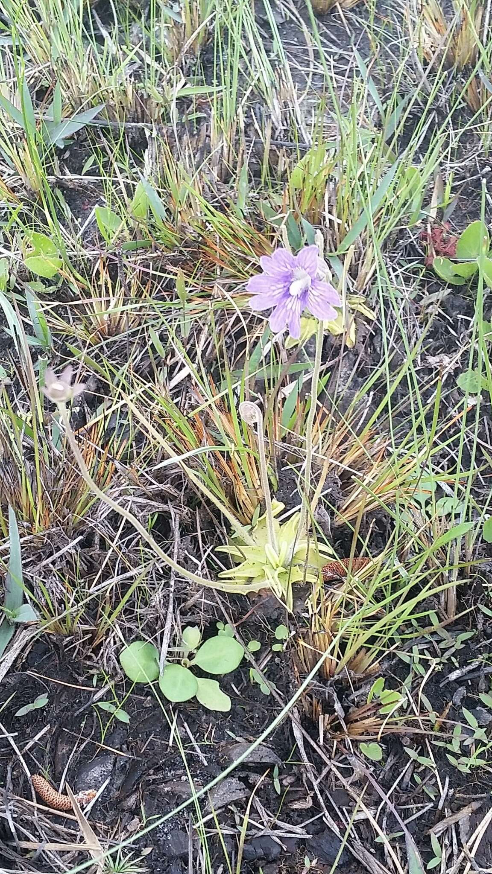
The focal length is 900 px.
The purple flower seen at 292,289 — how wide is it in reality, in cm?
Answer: about 4.1 cm
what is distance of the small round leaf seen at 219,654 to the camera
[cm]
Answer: about 43.2 cm
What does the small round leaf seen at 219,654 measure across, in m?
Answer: about 0.018 m
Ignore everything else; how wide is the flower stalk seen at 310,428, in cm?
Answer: about 0.2 cm
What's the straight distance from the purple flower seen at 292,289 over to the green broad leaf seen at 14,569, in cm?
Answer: about 18.4 cm
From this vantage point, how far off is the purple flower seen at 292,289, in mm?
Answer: about 390 mm
